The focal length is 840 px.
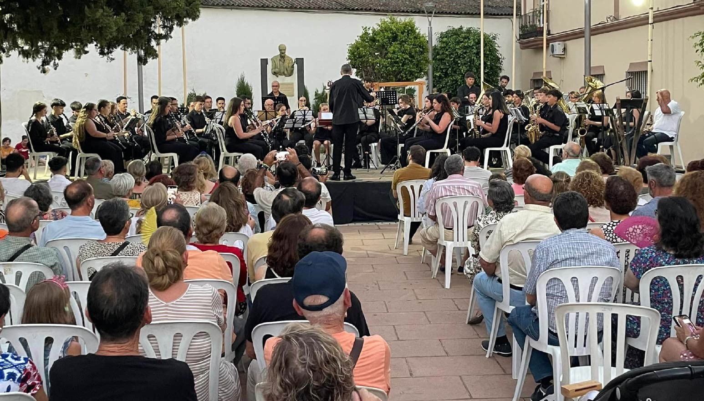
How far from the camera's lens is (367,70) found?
24.7 m

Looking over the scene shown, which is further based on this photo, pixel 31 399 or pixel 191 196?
pixel 191 196

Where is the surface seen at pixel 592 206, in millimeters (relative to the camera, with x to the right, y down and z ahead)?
(1625, 40, 5680)

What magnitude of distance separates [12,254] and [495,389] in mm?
2773

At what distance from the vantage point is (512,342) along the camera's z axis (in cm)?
539

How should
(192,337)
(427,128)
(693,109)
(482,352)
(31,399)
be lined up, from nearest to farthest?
(31,399) → (192,337) → (482,352) → (427,128) → (693,109)

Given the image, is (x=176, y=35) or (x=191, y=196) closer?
(x=191, y=196)

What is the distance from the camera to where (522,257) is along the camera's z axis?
5000 millimetres

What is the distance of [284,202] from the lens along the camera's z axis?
17.8 feet

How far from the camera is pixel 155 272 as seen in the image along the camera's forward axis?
3.64m

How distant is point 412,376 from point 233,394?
1.44 meters

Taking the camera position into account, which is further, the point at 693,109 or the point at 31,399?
the point at 693,109

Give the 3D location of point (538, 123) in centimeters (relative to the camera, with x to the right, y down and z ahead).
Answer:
(278, -115, 1253)

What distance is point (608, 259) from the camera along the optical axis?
13.9ft

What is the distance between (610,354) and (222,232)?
7.44ft

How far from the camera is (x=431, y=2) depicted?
2980 centimetres

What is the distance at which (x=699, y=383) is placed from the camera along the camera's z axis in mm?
2166

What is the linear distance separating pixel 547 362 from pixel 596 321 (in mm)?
822

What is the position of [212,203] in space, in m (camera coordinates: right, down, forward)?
(-0.81, 0.02, 4.88)

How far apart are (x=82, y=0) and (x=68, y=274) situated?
3.50 metres

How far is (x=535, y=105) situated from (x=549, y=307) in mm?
9485

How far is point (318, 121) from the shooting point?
1375cm

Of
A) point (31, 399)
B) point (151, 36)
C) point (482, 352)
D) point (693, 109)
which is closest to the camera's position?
point (31, 399)
